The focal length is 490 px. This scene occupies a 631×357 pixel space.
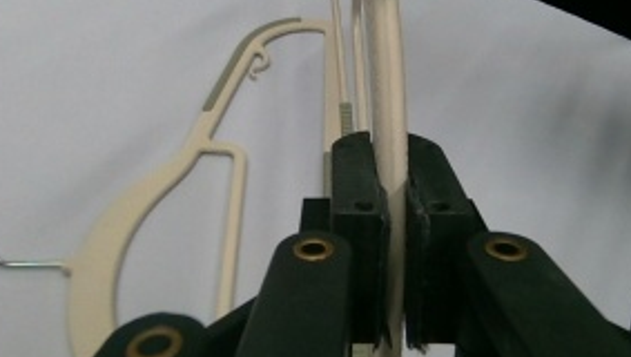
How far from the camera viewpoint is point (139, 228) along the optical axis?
0.787ft

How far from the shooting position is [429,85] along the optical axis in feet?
1.084

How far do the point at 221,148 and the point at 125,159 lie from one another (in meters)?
0.051

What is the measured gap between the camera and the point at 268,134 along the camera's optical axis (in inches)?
11.30

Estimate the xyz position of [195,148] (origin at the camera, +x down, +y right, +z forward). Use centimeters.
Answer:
(-1.7, -6.7, 27.1)

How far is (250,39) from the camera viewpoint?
337 mm

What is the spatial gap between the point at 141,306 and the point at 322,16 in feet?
0.812

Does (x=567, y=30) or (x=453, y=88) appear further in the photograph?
(x=567, y=30)

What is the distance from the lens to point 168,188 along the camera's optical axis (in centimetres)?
25.4

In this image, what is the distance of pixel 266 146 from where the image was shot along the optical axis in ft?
0.922

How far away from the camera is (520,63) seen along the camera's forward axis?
36.0 cm

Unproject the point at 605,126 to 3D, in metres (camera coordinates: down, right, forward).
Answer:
(-0.037, 0.202, 0.327)

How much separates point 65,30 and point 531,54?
13.42 inches

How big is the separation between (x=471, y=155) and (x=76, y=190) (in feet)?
0.731

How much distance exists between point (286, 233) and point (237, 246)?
2.5cm

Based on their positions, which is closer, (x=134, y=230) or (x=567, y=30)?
(x=134, y=230)

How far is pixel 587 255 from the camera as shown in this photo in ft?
0.851

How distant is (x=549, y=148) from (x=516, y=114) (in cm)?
3.2

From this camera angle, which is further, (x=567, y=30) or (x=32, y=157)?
(x=567, y=30)

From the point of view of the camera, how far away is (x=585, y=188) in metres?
0.289

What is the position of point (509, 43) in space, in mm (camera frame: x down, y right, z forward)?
(-108, 156, 376)

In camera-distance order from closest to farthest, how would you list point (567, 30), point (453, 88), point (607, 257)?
point (607, 257) < point (453, 88) < point (567, 30)

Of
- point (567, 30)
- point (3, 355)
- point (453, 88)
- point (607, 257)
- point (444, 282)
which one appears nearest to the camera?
point (444, 282)
